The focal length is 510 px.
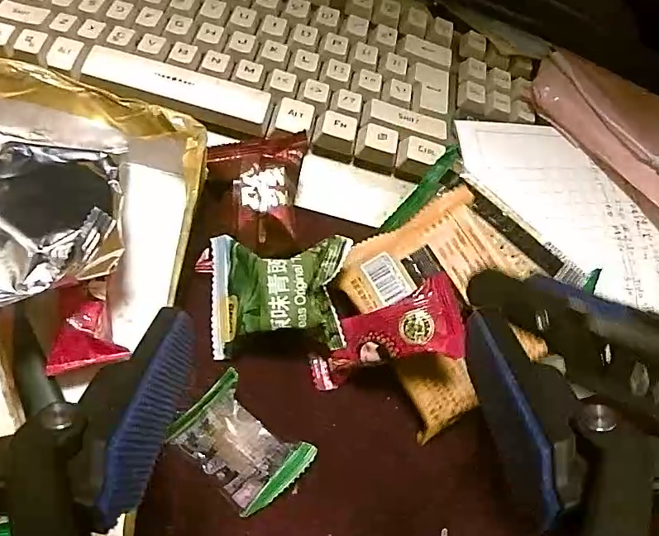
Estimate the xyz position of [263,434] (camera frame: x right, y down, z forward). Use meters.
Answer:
(-0.024, 0.061, 0.178)

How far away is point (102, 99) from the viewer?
21.0 cm

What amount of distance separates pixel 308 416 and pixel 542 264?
130mm

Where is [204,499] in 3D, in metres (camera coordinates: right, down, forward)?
(-0.047, 0.091, 0.179)

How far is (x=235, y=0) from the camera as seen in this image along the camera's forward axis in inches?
10.27

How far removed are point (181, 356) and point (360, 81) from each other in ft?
0.666

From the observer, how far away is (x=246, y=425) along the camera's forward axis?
17.8 cm

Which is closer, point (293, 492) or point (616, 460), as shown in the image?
point (616, 460)

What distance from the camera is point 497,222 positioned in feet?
0.758

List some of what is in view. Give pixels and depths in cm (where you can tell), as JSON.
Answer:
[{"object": "clear green-edged candy", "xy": [241, 450]}, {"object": "keyboard", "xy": [233, 40], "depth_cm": 25.3}]

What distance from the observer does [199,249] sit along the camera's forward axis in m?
0.225

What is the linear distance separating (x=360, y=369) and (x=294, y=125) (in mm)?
122

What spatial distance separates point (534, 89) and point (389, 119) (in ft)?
0.344

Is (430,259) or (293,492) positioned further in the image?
(430,259)

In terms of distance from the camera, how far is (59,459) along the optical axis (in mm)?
70

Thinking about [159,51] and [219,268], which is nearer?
[219,268]

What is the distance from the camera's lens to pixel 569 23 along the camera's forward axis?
302 mm

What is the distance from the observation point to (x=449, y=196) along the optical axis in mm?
226
